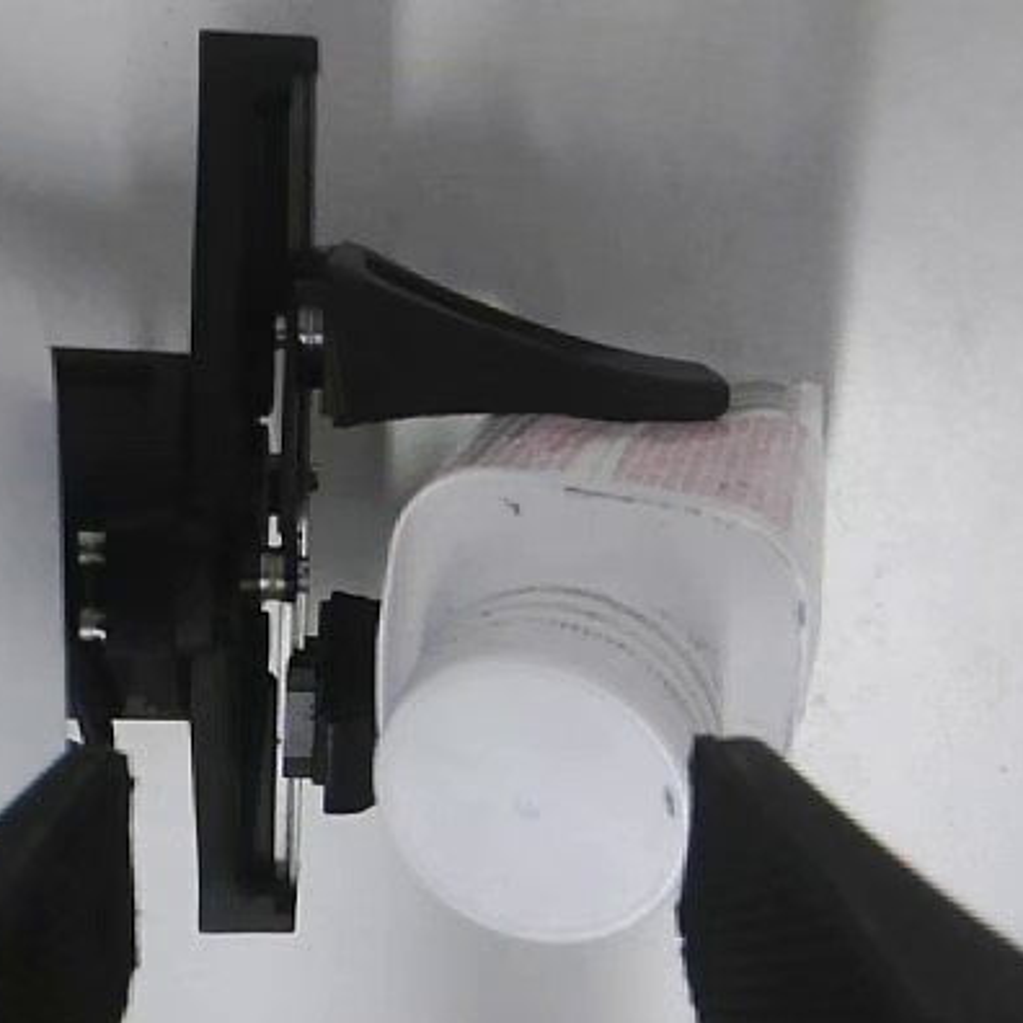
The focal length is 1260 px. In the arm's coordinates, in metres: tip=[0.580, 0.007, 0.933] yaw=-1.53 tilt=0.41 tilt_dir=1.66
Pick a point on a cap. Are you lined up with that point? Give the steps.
Cap: at (525, 789)
Going straight down, the gripper lands at: (504, 695)
Offset right in the image ≈ 0.004 m
Offset up in the image ≈ -0.011 m
Image right, in the arm's axes = (cos(yaw), sin(yaw)) = (cos(-1.53), sin(-1.53)) = (0.041, -0.999)
Image up, in the arm's axes = (-sin(yaw), cos(yaw)) = (0.999, 0.041)
Move = offset right × image right + offset up × image up = 0.004 × (0.041, -0.999) + (-0.011) × (0.999, 0.041) = (-0.011, -0.004) m
New position = tip + move = (0.580, 0.007) + (-0.011, -0.004) = (0.569, 0.003) m
Length of the move = √((-0.011)² + (-0.004)²) = 0.012 m
Lined up (within 0.02 m)? 0.012 < 0.02, so yes
